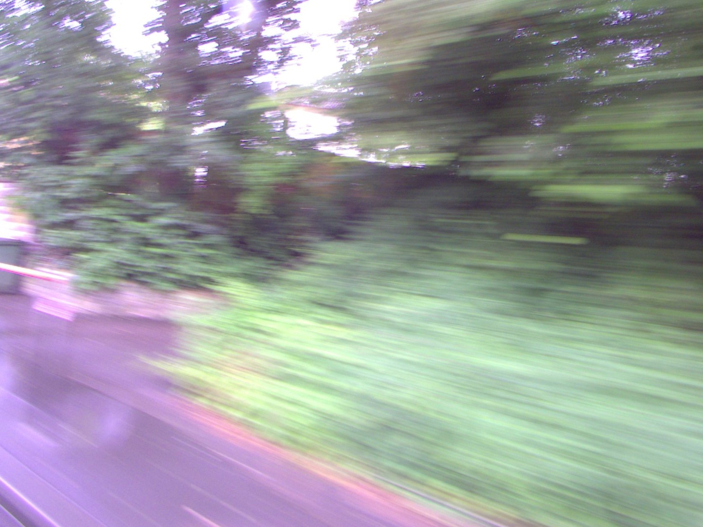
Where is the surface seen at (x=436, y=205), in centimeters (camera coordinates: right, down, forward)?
(110, -72, 558)

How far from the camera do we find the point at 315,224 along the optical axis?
31.4ft

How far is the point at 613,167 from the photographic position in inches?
121

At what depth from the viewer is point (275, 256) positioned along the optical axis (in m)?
9.05

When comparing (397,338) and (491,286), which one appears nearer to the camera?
(397,338)

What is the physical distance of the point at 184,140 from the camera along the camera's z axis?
21.6ft

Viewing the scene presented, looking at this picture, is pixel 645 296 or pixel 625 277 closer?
pixel 645 296

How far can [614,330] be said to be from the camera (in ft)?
10.3

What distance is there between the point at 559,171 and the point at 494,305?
120 centimetres

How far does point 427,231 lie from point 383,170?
108 cm

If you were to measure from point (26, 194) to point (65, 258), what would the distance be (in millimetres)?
1344

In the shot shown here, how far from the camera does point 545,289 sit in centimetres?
387

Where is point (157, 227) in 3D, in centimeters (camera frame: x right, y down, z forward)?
(-334, -60, 758)

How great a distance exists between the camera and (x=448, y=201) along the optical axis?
535cm

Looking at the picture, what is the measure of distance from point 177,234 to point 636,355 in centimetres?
701

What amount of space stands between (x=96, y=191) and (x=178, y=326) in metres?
3.19

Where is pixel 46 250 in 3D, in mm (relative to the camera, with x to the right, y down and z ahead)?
(-6169, -251, 8874)

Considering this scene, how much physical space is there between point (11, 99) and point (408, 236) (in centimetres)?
855

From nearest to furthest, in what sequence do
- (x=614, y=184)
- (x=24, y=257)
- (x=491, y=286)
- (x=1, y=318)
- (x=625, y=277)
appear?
(x=614, y=184) < (x=625, y=277) < (x=491, y=286) < (x=1, y=318) < (x=24, y=257)

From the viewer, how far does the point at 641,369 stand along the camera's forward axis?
2276 millimetres

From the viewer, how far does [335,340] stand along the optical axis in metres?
5.19

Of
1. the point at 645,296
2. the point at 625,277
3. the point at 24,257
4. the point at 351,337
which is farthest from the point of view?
the point at 24,257

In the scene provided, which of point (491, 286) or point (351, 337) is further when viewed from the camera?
point (351, 337)
